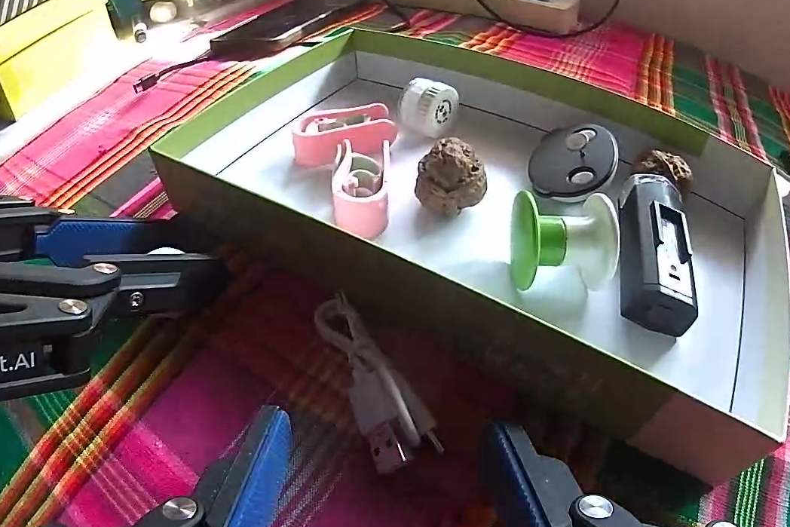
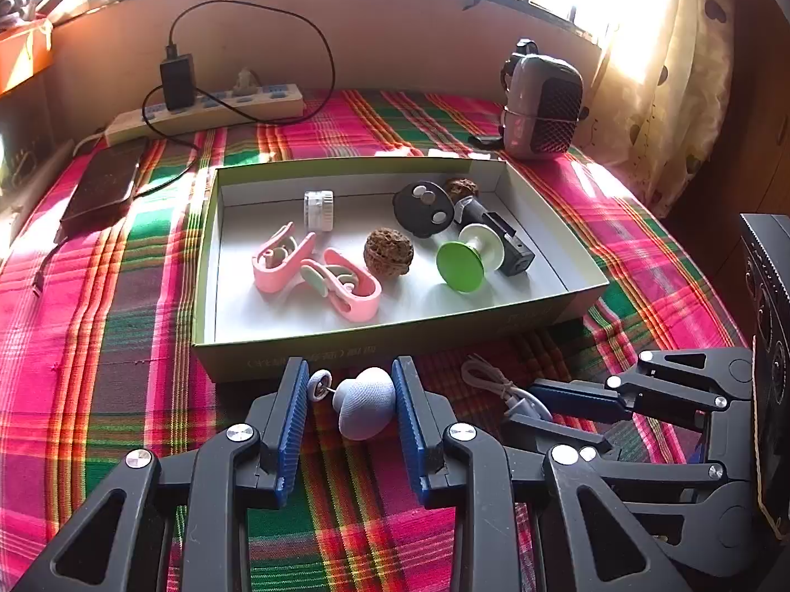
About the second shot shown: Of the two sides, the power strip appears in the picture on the left.
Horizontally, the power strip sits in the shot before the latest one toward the right.
